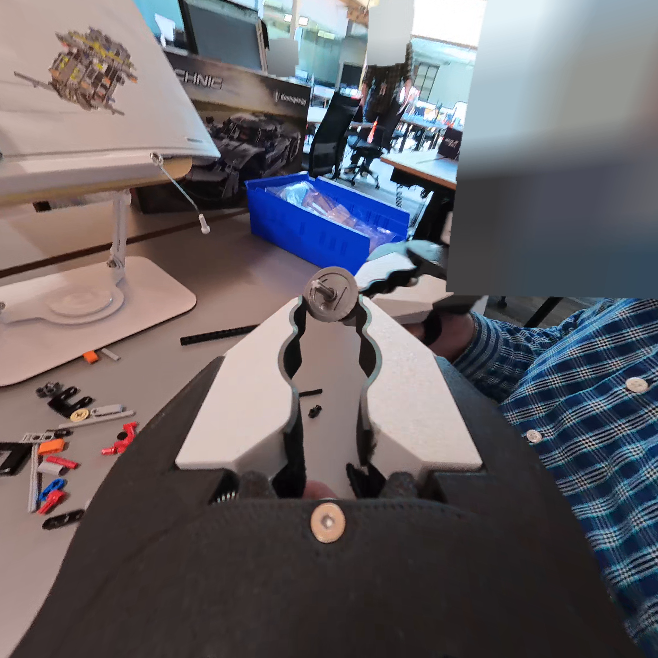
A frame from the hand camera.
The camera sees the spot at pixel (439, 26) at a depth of 471 centimetres.
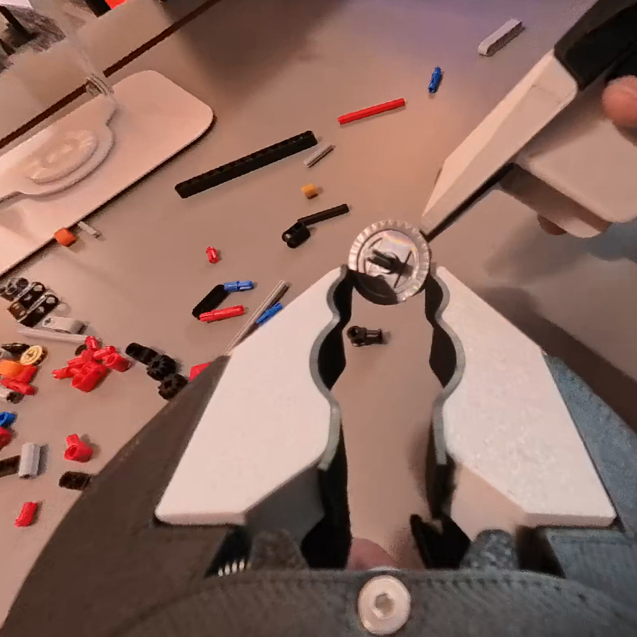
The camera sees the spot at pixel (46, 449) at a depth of 24 centimetres.
